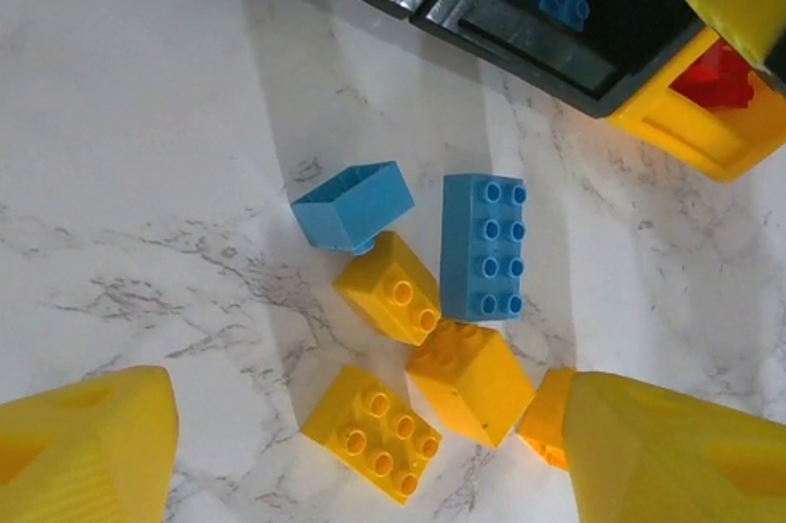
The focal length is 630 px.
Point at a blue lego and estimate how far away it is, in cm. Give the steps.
Position in the image: (482, 217)
Edges: (480, 321), (485, 175)
Size in the image = √((485 − 480)² + (321 − 175)²) = 146 px
Real size ≈ 6.3 cm
Depth = focal length × real size / size in the image = 630 × 6.3 / 146 = 27.2 cm
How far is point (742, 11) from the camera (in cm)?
22.9
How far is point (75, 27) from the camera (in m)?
0.199
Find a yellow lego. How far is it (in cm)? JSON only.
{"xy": [361, 421], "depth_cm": 23.4}
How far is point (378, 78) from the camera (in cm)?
26.3
